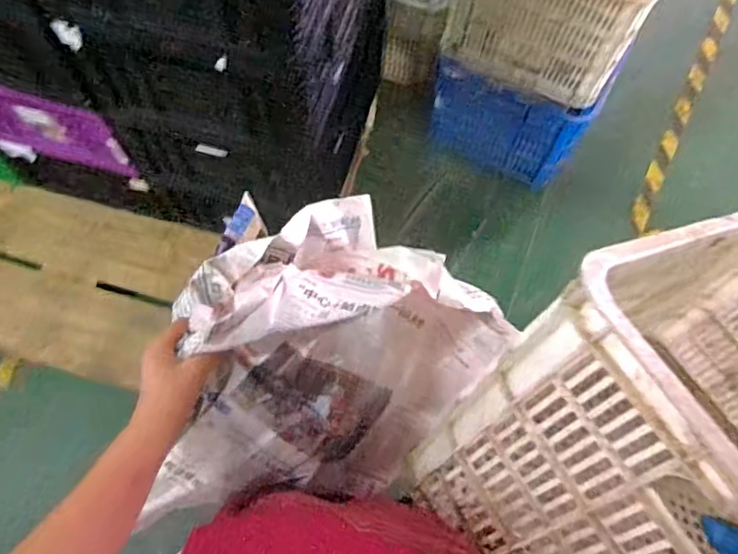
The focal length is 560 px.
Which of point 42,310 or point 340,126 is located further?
point 42,310

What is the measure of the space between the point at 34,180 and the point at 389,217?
0.983 m

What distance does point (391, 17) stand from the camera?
164.9 centimetres

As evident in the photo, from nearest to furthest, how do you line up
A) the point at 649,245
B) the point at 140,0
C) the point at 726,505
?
the point at 726,505 < the point at 649,245 < the point at 140,0

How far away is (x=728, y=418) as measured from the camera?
2.844ft

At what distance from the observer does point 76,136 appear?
3.933 feet

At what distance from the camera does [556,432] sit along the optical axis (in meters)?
0.434

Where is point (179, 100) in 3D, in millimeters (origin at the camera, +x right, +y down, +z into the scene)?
(-349, -323, 1027)

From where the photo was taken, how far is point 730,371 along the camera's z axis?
88.0cm

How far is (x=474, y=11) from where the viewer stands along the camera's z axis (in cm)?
136.5

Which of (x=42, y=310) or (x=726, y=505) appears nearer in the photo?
(x=726, y=505)

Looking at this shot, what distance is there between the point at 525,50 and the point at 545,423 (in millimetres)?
1171

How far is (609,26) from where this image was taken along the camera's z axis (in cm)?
124.0

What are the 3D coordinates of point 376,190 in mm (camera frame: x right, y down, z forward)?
(23, -280, 1825)

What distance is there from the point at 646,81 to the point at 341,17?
195.8 centimetres

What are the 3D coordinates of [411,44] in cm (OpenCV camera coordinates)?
(12.5, -68.7, 167.9)

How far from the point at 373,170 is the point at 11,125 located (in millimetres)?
1010

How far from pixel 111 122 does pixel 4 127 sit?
0.326 metres

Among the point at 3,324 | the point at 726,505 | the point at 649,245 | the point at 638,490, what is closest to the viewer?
the point at 726,505

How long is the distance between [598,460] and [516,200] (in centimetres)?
131.5

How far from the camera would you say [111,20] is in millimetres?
895

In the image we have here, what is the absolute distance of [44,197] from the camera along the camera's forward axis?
1422mm

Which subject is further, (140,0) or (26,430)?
(26,430)
